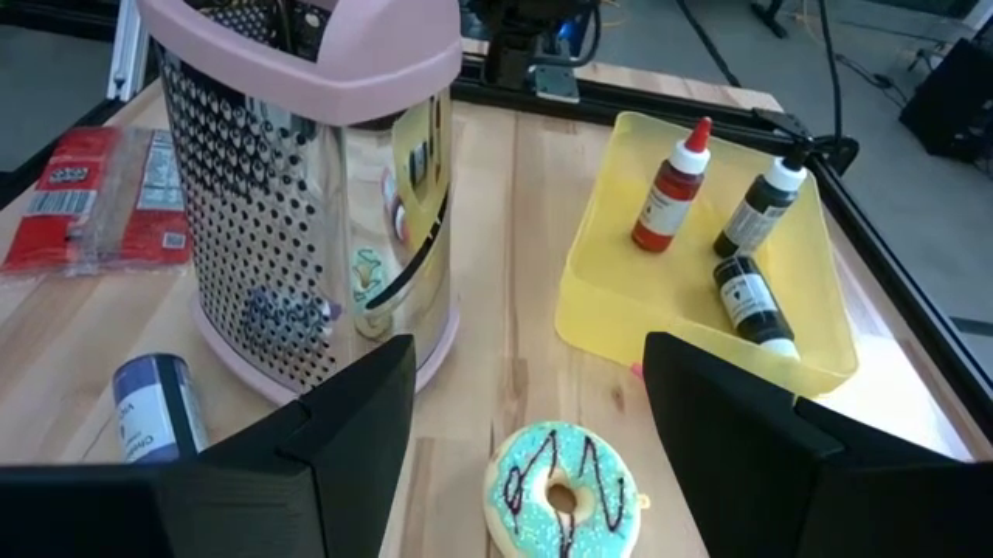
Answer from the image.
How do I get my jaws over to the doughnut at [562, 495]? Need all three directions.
right by 3 centimetres, down by 15 centimetres, forward by 11 centimetres
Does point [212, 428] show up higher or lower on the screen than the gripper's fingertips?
lower
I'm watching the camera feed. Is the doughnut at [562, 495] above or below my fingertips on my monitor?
below
